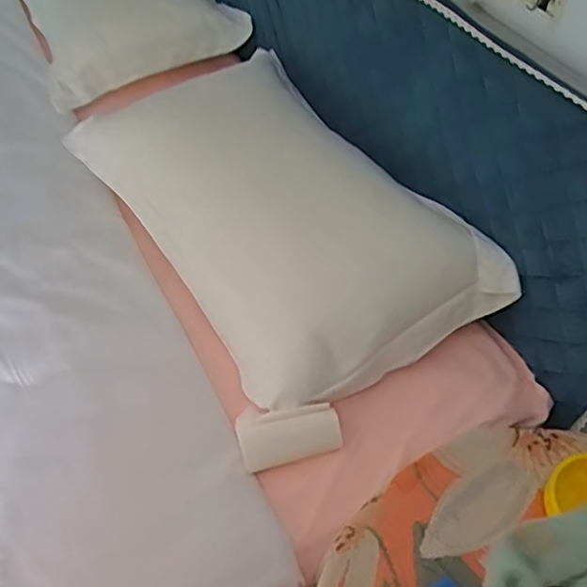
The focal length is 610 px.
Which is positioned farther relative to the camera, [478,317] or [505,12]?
[478,317]

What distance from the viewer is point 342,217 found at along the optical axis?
878 mm

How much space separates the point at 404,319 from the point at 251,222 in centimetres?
28.9

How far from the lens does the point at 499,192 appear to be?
2.638 ft

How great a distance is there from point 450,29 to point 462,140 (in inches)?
5.73

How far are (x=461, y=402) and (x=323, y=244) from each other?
29.1 centimetres

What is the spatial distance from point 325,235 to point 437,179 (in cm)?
18.9

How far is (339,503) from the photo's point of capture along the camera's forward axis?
75.9 centimetres

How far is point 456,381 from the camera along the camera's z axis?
821mm

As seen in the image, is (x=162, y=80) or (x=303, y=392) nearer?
(x=303, y=392)

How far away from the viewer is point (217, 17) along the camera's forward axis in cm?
135.6

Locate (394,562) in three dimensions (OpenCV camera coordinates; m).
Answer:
(0.111, 0.296, 0.669)

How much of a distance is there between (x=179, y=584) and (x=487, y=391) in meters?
0.45

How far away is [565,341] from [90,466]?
614 mm

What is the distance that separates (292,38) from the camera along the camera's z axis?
3.888 feet

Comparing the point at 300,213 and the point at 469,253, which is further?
the point at 300,213

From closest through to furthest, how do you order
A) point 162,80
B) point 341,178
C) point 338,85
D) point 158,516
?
point 158,516
point 341,178
point 338,85
point 162,80

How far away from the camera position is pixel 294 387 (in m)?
0.78

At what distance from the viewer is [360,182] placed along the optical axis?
89.6cm

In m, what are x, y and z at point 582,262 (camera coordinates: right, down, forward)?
(0.344, -0.036, 0.723)

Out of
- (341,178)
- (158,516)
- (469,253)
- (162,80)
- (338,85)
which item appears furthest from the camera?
(162,80)

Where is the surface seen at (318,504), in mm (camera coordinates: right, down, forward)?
(31, 263, 757)

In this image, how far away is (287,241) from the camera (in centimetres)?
92.1
